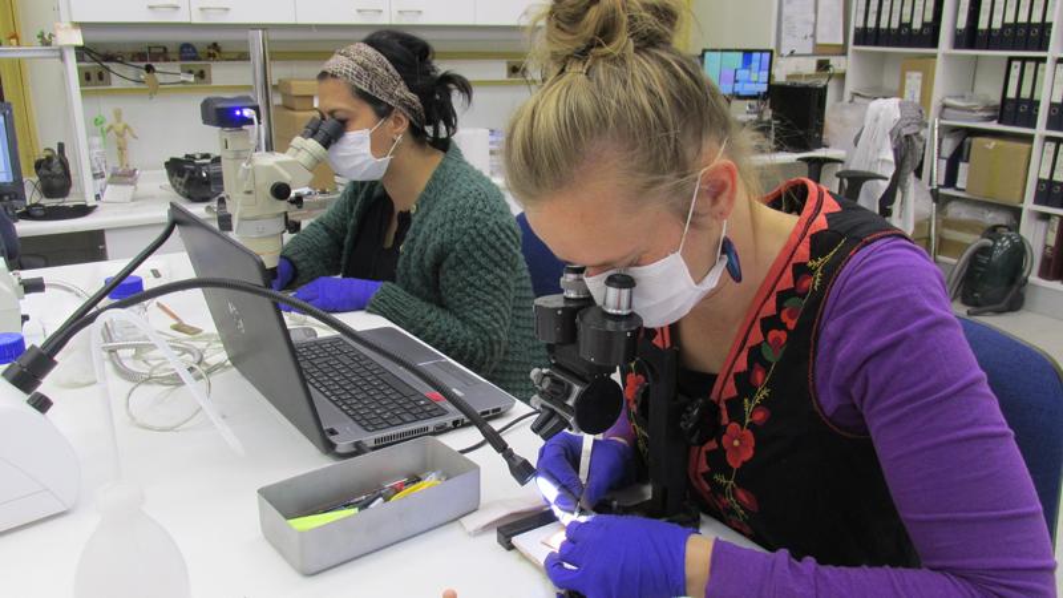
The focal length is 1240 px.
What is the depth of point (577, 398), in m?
1.02
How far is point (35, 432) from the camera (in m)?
1.10
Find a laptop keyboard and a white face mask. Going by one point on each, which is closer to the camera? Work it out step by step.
Laptop keyboard: at (363, 386), depth ~ 137.5 cm
White face mask: at (666, 281), depth ~ 110.3 cm
Depths: 110.3 < 137.5
Answer: white face mask
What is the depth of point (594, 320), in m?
0.99
